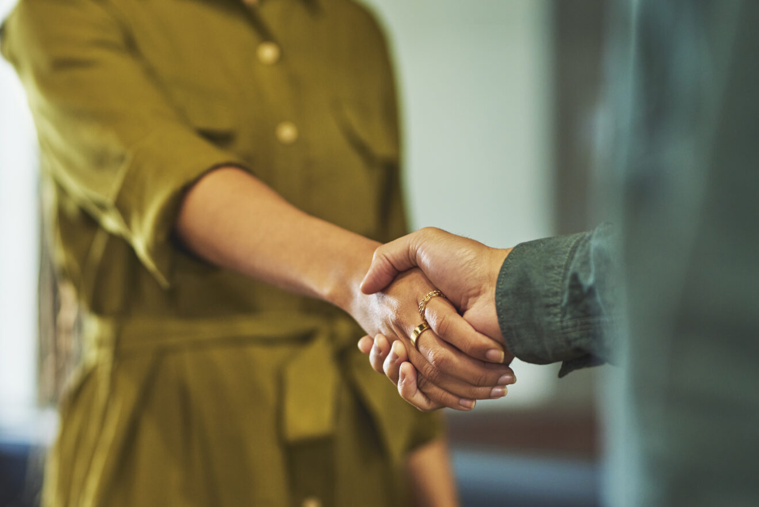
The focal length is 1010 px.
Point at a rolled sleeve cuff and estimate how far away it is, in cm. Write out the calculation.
Location: (161, 192)
Opposite edges: (139, 258), (186, 130)
Apparent size = √((186 - 139)² + (258 - 130)²) = 136 px
True size ≈ 13.7 cm
Distance = focal length × true size / apparent size = 1010 × 13.7 / 136 = 101.7 cm
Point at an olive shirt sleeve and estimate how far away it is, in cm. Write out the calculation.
Location: (561, 300)
Opposite edges: (540, 363), (582, 232)
Apparent size = √((582 - 540)² + (363 - 232)²) = 138 px
True size ≈ 11.0 cm
Distance = focal length × true size / apparent size = 1010 × 11.0 / 138 = 80.5 cm
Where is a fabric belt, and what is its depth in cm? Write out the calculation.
Location: (296, 374)
Opposite edges: (87, 315), (397, 395)
Apparent size = √((397 - 87)² + (395 - 315)²) = 320 px
True size ≈ 37.7 cm
Distance = focal length × true size / apparent size = 1010 × 37.7 / 320 = 119.0 cm
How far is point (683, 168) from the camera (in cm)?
57.3
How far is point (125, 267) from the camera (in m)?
1.158
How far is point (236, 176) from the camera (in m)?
1.016
